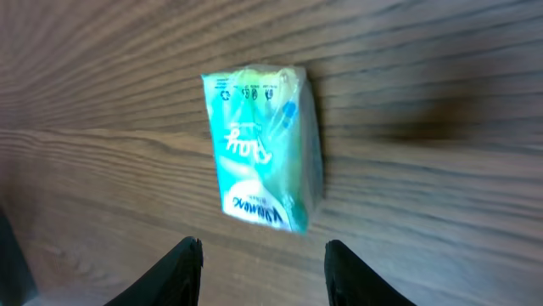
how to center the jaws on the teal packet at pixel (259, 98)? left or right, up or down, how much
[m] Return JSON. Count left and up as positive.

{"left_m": 0.004, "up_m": 0.045}

